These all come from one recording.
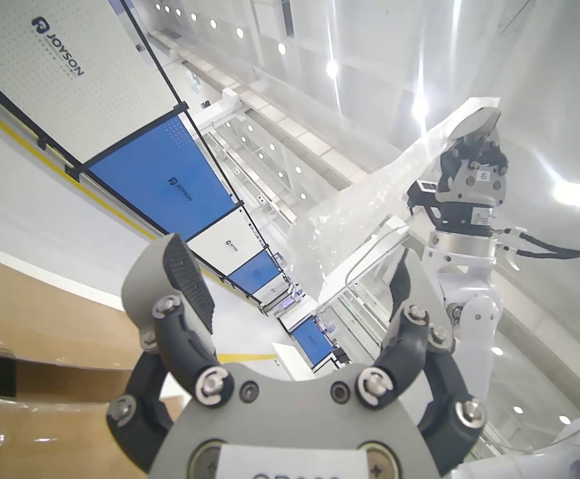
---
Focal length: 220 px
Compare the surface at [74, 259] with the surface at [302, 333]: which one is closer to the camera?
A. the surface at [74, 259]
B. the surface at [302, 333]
A

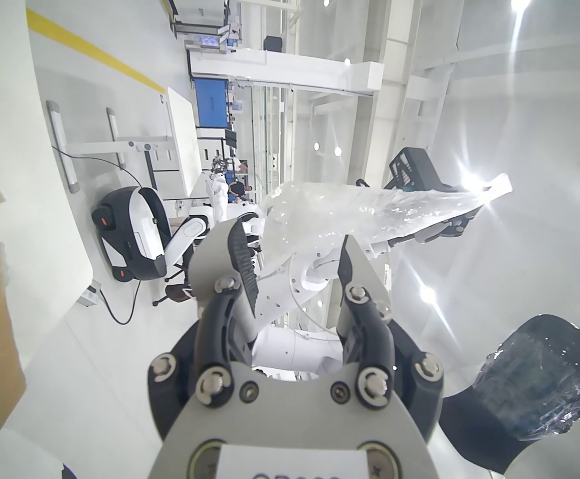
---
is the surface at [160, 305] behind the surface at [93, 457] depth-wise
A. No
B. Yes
B

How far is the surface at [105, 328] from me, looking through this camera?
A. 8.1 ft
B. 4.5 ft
B

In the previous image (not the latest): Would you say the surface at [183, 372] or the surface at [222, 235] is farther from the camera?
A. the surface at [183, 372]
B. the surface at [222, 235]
B

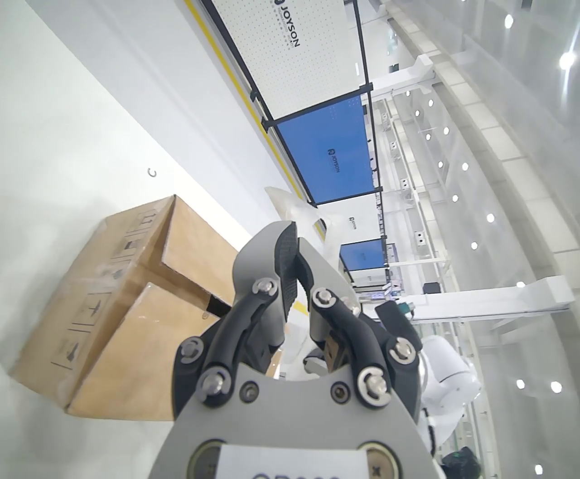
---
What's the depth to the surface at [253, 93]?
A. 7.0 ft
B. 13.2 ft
A

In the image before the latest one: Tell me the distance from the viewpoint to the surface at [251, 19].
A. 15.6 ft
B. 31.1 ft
A

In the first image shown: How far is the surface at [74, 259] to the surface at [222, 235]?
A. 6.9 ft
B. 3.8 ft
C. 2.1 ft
A

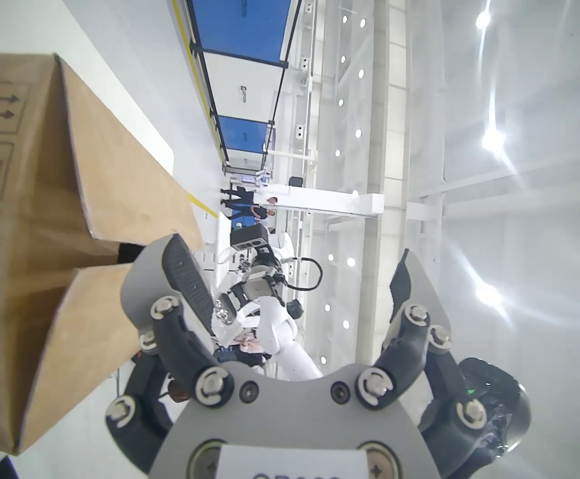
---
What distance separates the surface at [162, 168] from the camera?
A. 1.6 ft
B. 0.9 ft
B

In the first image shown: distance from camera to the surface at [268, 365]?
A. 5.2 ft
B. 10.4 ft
B

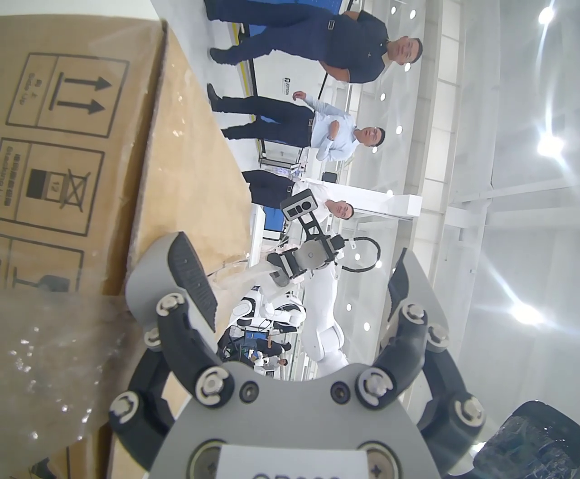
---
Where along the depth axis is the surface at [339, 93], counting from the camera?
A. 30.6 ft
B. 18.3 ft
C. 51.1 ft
B

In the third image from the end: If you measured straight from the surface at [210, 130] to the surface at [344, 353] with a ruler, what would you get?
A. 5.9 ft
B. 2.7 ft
A

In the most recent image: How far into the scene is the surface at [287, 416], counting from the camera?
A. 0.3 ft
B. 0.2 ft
B

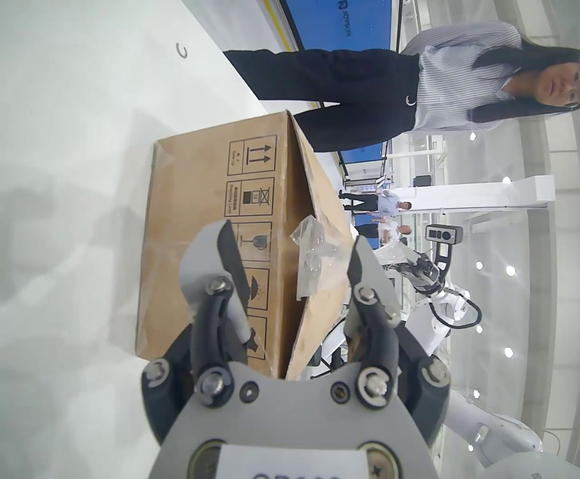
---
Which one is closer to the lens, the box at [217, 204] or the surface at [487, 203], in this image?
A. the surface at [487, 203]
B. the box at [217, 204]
B

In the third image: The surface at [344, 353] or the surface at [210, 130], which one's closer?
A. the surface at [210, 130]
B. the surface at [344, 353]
B

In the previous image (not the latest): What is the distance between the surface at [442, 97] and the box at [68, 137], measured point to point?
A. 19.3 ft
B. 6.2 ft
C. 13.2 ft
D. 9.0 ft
A

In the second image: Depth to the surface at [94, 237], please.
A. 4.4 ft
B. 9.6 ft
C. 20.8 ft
A

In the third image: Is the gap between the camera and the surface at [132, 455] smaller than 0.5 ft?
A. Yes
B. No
B

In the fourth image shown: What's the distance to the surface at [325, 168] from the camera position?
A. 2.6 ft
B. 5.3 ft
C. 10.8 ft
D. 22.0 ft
D

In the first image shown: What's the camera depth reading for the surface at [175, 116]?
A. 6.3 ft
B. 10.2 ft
A

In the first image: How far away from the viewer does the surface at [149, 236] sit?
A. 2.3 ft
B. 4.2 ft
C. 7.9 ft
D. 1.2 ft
C

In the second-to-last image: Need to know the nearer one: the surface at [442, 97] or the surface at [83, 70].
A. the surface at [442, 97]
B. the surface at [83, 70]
B

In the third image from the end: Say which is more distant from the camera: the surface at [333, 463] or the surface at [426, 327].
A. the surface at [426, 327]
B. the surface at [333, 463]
A

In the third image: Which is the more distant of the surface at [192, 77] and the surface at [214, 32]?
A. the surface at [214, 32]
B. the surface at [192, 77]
A

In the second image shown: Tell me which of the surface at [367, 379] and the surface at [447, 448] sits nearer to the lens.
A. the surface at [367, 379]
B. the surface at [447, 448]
A

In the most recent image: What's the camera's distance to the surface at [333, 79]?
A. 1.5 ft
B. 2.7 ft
B

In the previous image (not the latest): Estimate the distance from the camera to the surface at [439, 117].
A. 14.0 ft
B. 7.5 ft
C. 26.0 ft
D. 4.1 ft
A

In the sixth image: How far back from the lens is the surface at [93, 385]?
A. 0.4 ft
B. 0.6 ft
B

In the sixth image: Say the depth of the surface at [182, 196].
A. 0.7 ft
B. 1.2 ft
A

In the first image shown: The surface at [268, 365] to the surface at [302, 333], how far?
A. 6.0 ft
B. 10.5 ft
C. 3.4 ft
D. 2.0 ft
B

